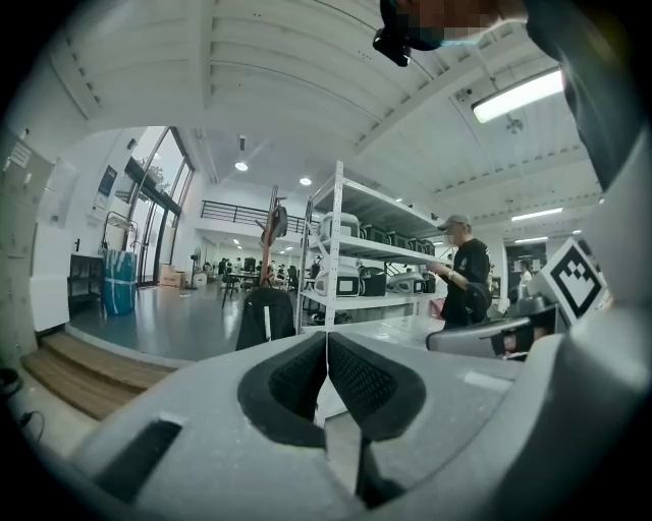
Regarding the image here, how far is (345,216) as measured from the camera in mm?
1189

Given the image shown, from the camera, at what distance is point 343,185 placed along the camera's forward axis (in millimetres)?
1065

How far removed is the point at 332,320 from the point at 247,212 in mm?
6632

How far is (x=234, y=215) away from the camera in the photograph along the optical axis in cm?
579.2

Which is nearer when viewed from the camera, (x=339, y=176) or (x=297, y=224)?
(x=339, y=176)

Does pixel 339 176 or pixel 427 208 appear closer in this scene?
pixel 339 176

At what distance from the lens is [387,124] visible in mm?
1373

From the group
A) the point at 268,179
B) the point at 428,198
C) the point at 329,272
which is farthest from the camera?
the point at 268,179

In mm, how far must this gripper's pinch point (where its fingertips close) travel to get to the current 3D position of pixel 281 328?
709

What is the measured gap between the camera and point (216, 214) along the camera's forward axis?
551.4cm

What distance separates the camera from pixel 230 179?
5.633 meters

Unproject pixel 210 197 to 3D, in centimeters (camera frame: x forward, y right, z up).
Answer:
(533.0, -487.6, 248.6)

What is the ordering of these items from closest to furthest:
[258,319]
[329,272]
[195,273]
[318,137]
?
[258,319] < [329,272] < [318,137] < [195,273]

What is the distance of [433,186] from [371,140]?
1.772 meters

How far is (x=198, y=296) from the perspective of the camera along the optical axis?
322.2 cm

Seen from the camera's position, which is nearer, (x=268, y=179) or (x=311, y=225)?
(x=311, y=225)

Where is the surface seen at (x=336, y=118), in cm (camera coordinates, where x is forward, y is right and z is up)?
(141.5, 11.5, 159.8)

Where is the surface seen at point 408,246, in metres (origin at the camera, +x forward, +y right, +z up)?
(1.501, 0.851, 0.107)

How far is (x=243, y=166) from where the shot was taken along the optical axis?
4.835 metres

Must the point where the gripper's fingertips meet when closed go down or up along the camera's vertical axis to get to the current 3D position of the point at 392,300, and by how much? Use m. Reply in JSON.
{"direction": "down", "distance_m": 0.297}

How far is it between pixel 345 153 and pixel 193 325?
332.0 centimetres

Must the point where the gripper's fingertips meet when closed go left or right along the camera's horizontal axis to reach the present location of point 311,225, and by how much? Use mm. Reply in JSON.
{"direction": "left", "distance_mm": 154}

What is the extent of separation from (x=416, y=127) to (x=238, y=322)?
373.9 cm

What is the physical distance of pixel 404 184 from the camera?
2525 mm

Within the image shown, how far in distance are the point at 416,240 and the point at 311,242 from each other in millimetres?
1166

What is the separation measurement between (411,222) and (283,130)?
188.0cm

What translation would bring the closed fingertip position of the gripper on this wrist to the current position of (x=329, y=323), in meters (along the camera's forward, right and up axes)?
(0.780, 0.010, -0.349)
